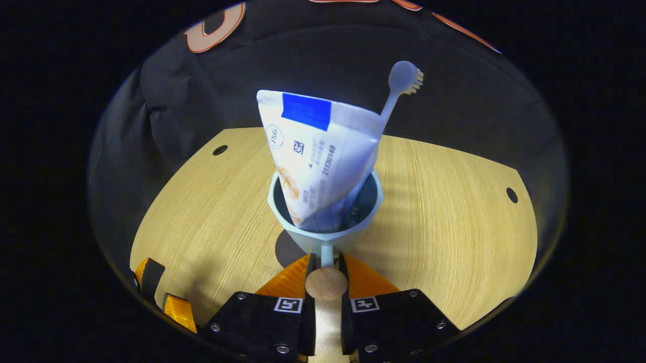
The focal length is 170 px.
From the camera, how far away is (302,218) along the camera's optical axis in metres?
0.100

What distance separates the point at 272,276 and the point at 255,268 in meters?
0.027

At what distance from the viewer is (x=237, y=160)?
340mm

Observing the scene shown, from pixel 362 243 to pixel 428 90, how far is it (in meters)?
0.338

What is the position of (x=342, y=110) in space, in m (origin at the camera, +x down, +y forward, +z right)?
(-0.029, 0.049, 0.006)

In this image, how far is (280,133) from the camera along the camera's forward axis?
64 millimetres

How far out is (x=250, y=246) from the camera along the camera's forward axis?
7.70 inches

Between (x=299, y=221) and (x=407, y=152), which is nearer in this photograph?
(x=299, y=221)

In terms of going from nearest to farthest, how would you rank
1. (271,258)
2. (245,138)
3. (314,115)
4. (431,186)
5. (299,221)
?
1. (314,115)
2. (299,221)
3. (271,258)
4. (431,186)
5. (245,138)

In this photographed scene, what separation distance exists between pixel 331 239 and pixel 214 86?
0.584 m

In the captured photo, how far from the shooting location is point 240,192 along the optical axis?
26.8 centimetres

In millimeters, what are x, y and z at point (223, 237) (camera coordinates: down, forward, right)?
(91, 206, -158)

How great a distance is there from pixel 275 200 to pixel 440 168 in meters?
0.314

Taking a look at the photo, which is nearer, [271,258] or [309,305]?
[309,305]

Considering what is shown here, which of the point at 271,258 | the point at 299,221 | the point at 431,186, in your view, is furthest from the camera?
the point at 431,186

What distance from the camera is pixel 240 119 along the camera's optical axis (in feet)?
1.527

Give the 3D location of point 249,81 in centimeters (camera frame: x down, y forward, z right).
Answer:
(-31.6, 31.4, -20.0)

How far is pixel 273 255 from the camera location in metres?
0.185

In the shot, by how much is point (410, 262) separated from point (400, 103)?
1.105ft

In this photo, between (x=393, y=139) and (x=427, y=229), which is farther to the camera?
(x=393, y=139)

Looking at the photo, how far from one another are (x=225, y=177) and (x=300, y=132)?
0.317 m

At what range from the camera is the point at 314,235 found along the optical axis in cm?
10.3

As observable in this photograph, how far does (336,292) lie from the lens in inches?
2.89
